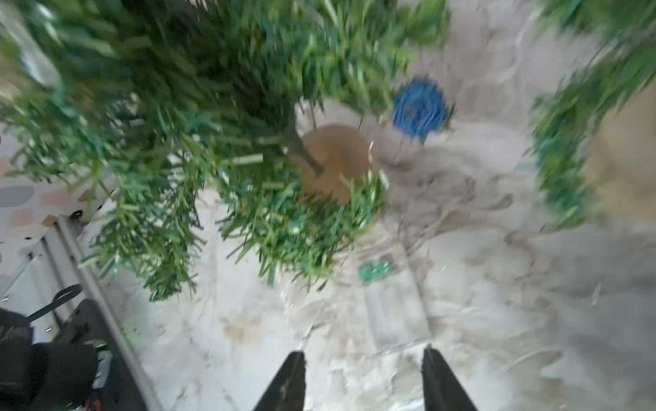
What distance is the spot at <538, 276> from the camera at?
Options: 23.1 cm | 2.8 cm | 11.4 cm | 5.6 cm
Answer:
23.1 cm
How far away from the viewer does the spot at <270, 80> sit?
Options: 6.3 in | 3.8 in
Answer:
6.3 in
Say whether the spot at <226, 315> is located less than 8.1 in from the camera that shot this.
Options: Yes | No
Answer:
No
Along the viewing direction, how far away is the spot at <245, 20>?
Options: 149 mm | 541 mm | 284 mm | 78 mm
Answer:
149 mm
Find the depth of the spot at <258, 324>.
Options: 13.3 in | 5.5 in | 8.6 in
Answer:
13.3 in
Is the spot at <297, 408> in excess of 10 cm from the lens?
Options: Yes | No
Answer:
No
